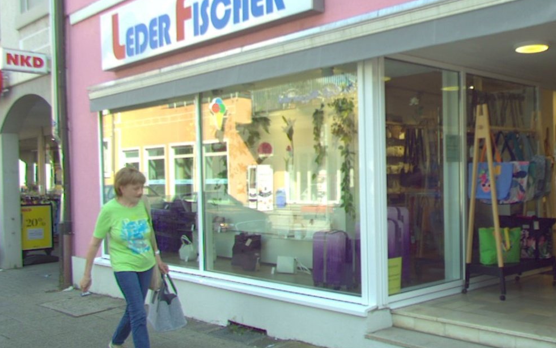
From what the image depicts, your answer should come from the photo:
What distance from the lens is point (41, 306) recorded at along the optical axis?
31.6 ft

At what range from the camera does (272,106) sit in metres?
7.25

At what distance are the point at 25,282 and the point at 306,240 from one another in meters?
5.65

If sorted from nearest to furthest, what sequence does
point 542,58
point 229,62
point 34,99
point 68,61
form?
point 542,58 → point 229,62 → point 68,61 → point 34,99

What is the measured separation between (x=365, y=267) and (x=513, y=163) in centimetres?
207

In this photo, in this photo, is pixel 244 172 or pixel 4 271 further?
pixel 4 271

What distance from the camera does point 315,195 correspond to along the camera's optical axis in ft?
21.0

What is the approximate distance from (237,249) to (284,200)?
0.94m

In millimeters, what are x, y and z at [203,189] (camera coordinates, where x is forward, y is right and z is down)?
(7997, -994, 215)

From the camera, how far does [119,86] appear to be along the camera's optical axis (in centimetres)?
766

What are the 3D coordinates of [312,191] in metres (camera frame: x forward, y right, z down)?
(6.45, 0.39, 0.19)

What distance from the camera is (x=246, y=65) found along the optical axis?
563 cm

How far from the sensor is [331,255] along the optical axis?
17.8 feet

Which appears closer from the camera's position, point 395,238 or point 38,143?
point 395,238

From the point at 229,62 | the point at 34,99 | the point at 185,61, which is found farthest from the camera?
the point at 34,99

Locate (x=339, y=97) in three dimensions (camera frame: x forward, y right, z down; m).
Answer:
(6.06, 0.66, -0.79)

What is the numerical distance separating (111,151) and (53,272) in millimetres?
3554

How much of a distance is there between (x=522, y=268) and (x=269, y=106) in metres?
3.67

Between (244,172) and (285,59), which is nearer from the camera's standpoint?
(285,59)

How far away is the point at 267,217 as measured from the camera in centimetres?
703

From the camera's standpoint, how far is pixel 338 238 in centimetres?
577

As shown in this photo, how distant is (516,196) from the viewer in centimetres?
494

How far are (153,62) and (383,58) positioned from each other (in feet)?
11.4
